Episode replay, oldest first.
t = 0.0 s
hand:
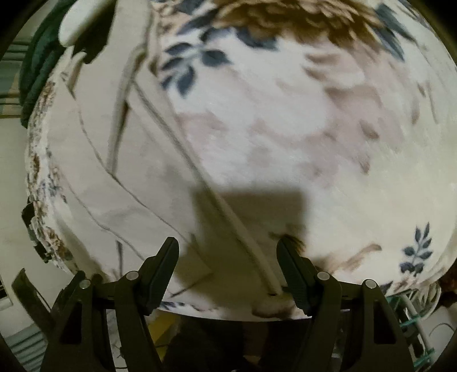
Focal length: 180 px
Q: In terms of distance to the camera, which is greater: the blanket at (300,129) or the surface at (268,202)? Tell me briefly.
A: It's the surface at (268,202).
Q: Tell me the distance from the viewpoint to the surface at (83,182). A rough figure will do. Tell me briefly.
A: Roughly 17 centimeters from the viewpoint.
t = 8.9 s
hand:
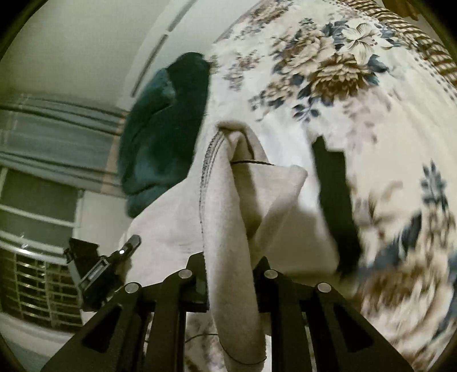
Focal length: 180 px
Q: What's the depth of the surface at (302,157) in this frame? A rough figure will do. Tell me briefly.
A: Approximately 25 centimeters.
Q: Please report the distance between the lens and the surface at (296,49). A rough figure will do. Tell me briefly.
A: About 29 centimeters.
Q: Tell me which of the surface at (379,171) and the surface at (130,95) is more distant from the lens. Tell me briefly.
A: The surface at (130,95), I'd say.
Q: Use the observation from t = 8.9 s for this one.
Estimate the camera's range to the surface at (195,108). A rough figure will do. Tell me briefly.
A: Somewhere near 66 centimeters.
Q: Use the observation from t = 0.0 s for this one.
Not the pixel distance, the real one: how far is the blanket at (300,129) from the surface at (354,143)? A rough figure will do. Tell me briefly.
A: The distance is about 4 centimeters.
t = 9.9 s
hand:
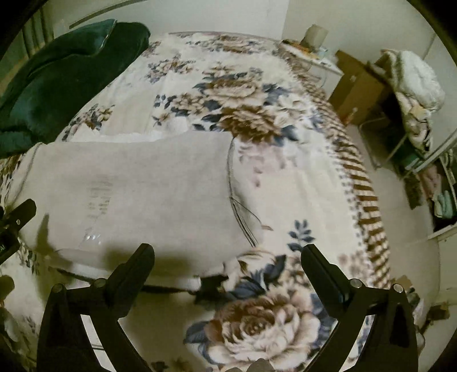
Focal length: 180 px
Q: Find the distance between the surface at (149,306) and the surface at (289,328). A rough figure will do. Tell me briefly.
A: It's about 18 centimeters.
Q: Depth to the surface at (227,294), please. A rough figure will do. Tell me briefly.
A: Somewhere near 19 centimeters.
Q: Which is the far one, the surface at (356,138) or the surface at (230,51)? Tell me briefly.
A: The surface at (356,138) is deeper.
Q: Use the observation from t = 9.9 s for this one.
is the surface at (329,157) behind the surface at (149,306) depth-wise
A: yes
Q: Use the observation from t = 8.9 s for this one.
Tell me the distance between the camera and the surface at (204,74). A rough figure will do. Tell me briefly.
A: The camera is 71 centimeters from the surface at (204,74).
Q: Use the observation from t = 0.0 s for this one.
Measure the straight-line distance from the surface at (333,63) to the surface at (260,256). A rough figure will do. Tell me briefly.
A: They're about 16 centimeters apart.
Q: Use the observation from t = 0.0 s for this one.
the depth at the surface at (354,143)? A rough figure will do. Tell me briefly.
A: 10 centimeters from the camera.
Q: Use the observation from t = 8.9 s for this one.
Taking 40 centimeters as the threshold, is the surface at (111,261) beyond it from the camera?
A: no
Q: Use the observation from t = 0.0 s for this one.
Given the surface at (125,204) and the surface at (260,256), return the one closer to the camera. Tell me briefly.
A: The nearer one is the surface at (260,256).
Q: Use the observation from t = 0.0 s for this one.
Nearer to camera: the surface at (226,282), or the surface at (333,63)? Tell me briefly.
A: The surface at (333,63) is nearer the lens.
